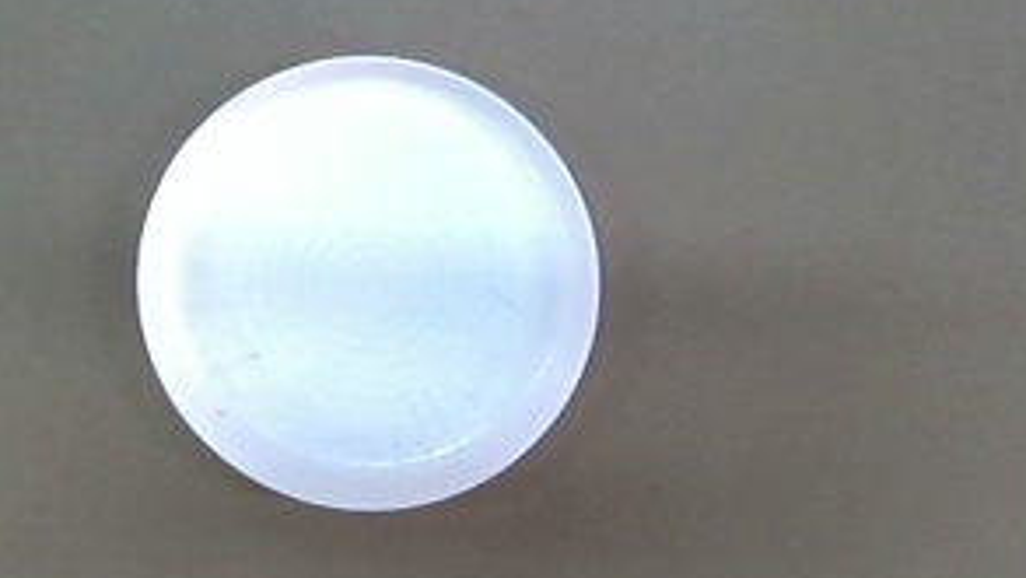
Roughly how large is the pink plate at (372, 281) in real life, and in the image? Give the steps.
Physical span ≈ 18.6 cm
Edge pixels: (138, 283), (600, 283)
Span in the image = 600 - 138 = 462 px
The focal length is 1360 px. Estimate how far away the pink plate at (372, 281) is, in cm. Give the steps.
Depth = focal length * physical span / span in the image = 1360 * 18.6 / 462 = 54.8 cm
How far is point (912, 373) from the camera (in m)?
0.57
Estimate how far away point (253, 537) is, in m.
0.58
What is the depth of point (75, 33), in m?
0.54
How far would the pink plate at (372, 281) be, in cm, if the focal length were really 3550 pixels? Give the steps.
Depth = focal length * physical span / span in the image = 3550 * 18.6 / 462 = 142.9 cm
